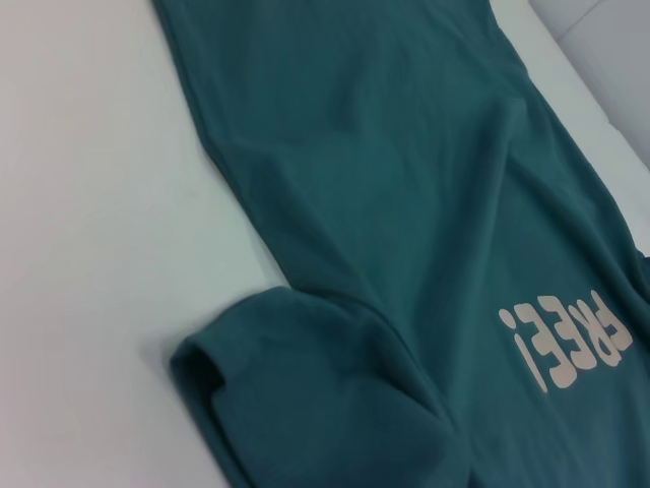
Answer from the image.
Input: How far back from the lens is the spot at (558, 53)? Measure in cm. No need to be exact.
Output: 96
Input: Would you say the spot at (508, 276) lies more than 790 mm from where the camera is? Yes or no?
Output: no
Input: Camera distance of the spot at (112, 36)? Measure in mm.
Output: 284
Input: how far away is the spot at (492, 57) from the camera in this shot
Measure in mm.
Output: 666
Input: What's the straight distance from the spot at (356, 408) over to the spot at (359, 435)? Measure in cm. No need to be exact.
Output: 1
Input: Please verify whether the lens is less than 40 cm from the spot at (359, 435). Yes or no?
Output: yes
